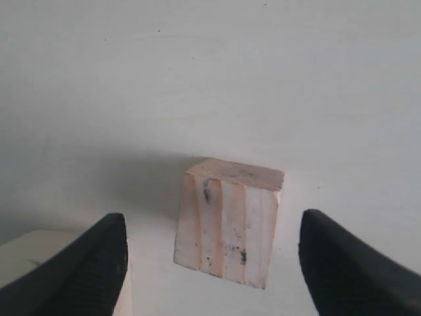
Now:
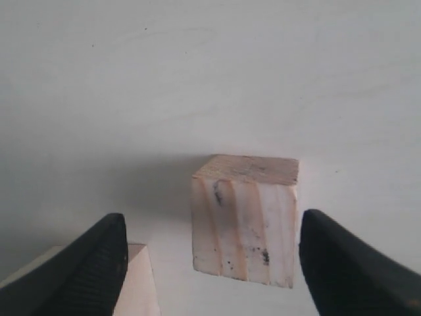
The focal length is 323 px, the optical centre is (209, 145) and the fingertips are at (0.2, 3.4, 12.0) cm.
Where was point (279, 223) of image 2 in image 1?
[261, 225]
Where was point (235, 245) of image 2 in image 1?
[216, 243]
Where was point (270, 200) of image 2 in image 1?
[254, 203]
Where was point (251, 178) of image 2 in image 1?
[240, 180]
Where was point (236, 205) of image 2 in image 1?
[223, 204]
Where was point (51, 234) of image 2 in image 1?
[35, 217]
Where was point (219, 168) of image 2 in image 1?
[210, 168]
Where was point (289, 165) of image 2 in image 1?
[275, 175]
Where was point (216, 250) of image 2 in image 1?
[197, 245]
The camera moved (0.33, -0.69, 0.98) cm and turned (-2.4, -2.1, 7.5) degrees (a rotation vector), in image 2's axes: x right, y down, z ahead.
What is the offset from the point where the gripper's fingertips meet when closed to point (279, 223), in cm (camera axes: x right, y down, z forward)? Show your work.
Same point in image 1: (261, 225)
Lens distortion: small
Corrected for the turn = (261, 225) rotated by (2.4, 2.1, -7.5) degrees = (282, 203)
Parallax in y = 203 - 223 = -20 px
Pixels from centre = 203 - 145 = 58 px
Depth = (focal length * move down - pixels from centre * move ahead) / parallax = (323 * (-0.69) - 58 * 0.98) / (-20) = (-222.87 - 56.84) / (-20) = -279.71 / (-20) = 14.0 cm
Right of the camera = (x - centre x) * depth / focal length = (279 - 209) * 14.0 / 323 = 3.0 cm
Down from the camera = (y - centre y) * depth / focal length = (223 - 145) * 14.0 / 323 = 3.4 cm
From the fingertips = (right, down, depth) - fingertips = (3.0, 3.4, 14.0) - (0.2, 3.4, 12.0) = (2.8, 0.0, 2.0) cm
If I closed now, would that point be between the fingertips? no
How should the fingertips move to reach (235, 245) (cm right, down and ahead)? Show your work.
Same point in image 1: (216, 243)
Lens distortion: small
Corrected for the turn = (216, 243) rotated by (2.4, 2.1, -7.5) degrees = (239, 226)
Parallax in y = 226 - 245 = -19 px
Pixels from centre = 226 - 145 = 81 px
Depth = (focal length * move down - pixels from centre * move ahead) / parallax = (323 * (-0.69) - 81 * 0.98) / (-19) = (-222.87 - 79.38) / (-19) = -302.25 / (-19) = 15.9 cm
Right of the camera = (x - centre x) * depth / focal length = (235 - 209) * 15.9 / 323 = 1.3 cm
Down from the camera = (y - centre y) * depth / focal length = (245 - 145) * 15.9 / 323 = 4.9 cm
From the fingertips = (right, down, depth) - fingertips = (1.3, 4.9, 15.9) - (0.2, 3.4, 12.0) = (1.1, 1.5, 3.9) cm
If I closed now, would that point be between the fingertips? no
